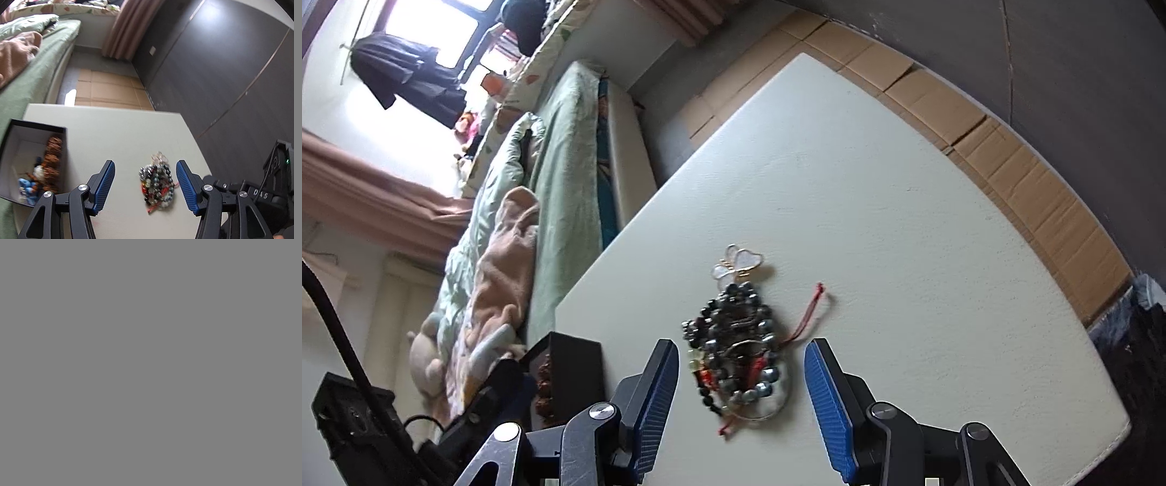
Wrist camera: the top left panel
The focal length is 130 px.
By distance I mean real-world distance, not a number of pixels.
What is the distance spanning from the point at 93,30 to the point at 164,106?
127.1cm

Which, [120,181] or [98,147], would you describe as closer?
[120,181]

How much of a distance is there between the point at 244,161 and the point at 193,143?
1.267 feet

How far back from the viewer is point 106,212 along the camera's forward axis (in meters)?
0.148

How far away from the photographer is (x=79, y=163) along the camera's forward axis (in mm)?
182

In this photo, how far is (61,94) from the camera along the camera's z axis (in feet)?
2.607

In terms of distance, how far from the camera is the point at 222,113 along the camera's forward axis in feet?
1.993

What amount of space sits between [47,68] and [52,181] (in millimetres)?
423

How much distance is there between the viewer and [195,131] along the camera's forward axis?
75.6 centimetres

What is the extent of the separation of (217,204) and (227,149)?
644 mm

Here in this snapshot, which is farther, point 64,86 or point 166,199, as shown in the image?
point 64,86

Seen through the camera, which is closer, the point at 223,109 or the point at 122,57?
the point at 223,109

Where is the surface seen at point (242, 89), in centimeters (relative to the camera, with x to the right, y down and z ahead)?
(48.3, -16.1, 50.5)

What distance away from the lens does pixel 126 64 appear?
1575 mm

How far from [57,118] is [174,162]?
10.64 inches

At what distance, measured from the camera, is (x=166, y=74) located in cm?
103.8

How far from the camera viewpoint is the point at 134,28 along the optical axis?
4.001 feet

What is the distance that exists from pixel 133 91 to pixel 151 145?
39.46 inches

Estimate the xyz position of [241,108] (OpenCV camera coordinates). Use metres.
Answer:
(0.472, -0.063, 0.511)

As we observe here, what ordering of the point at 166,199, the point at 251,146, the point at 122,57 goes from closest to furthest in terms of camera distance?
the point at 166,199, the point at 251,146, the point at 122,57

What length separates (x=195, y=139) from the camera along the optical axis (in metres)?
0.750

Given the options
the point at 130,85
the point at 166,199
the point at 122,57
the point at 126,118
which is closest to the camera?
the point at 166,199

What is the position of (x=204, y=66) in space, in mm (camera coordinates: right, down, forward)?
(368, -347, 712)
